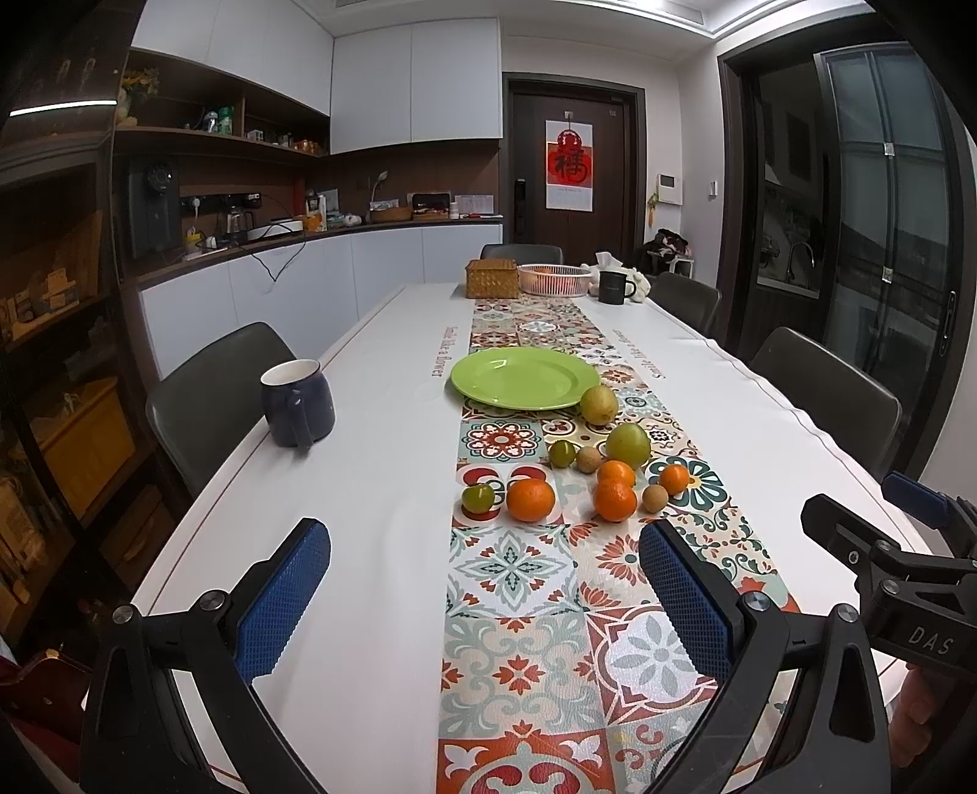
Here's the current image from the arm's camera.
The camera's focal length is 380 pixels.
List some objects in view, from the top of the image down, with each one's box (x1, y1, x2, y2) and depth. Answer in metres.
- dark gray chair: [481, 243, 564, 265], 1.528 m
- woven brown basket: [466, 259, 518, 299], 1.074 m
- pink plastic basket: [518, 264, 591, 297], 1.130 m
- black mug: [598, 271, 636, 305], 1.052 m
- dark gray chair: [648, 272, 721, 335], 0.927 m
- patterned table runner: [437, 296, 796, 794], 0.200 m
- dark gray chair: [146, 322, 296, 497], 0.421 m
- green plate: [451, 347, 600, 410], 0.576 m
- dark blue mug: [261, 359, 335, 450], 0.377 m
- green grape: [549, 440, 576, 468], 0.380 m
- orange tangerine: [597, 460, 636, 487], 0.337 m
- orange tangerine: [658, 464, 690, 497], 0.331 m
- orange tangerine: [592, 478, 637, 522], 0.302 m
- orange tangerine: [506, 478, 556, 523], 0.307 m
- green grape: [461, 483, 495, 515], 0.322 m
- small brown longan: [642, 484, 669, 514], 0.316 m

